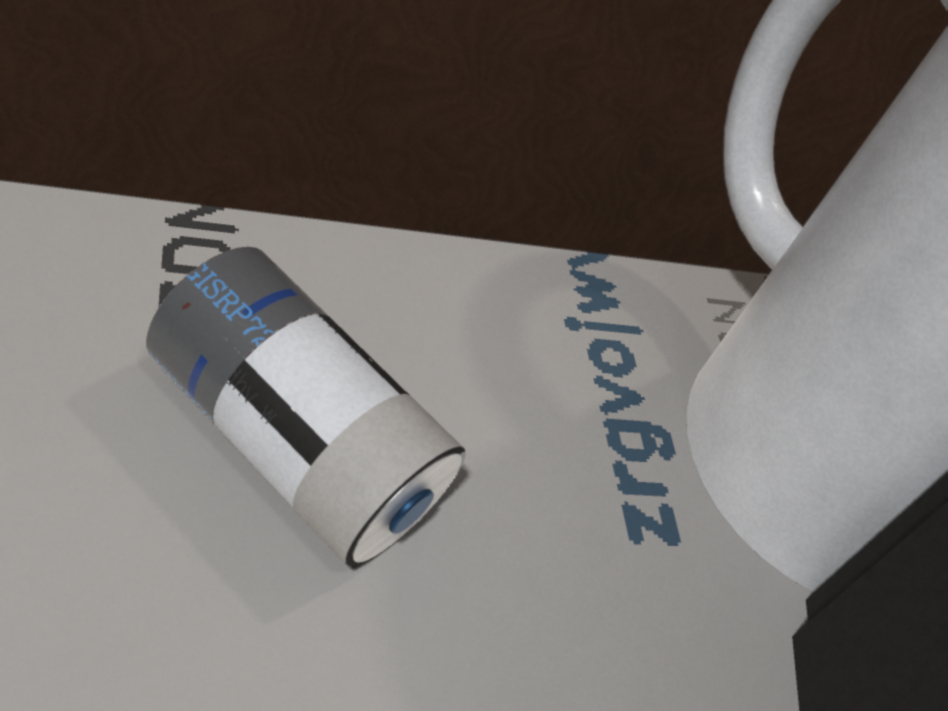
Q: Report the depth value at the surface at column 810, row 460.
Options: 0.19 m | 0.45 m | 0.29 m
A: 0.19 m
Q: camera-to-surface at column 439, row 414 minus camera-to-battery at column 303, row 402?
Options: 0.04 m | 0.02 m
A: 0.04 m
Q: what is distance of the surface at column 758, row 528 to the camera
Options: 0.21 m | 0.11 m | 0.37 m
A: 0.21 m
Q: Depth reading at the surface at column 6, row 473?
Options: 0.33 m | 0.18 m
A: 0.18 m
